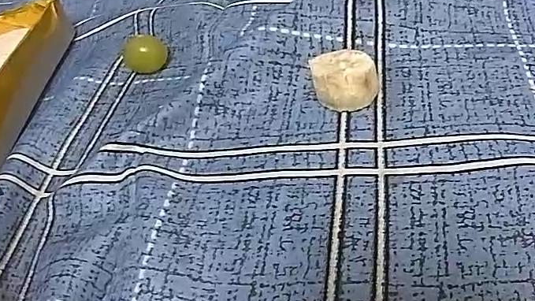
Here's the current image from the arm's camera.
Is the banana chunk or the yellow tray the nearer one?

the banana chunk

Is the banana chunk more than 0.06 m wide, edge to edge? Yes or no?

no

